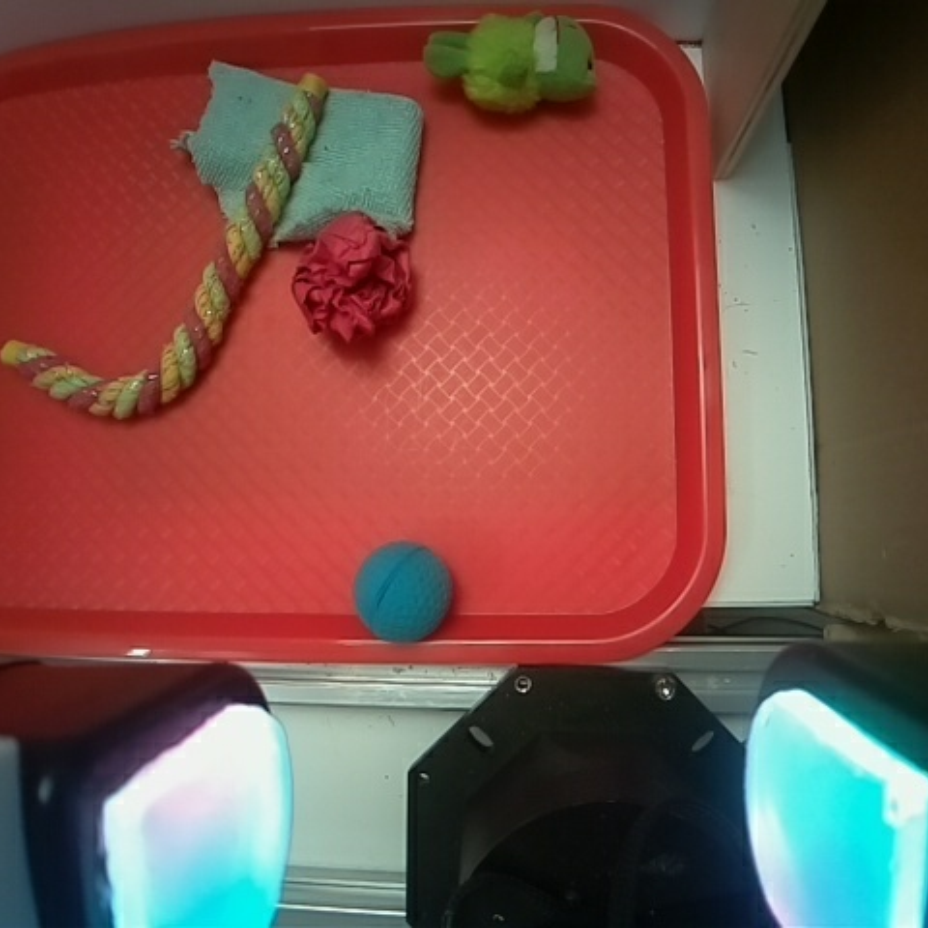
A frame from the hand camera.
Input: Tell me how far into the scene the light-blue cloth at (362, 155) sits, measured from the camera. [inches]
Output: 11.8
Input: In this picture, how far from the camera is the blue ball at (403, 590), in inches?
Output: 10.4
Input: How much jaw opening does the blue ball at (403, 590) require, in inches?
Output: 1.6
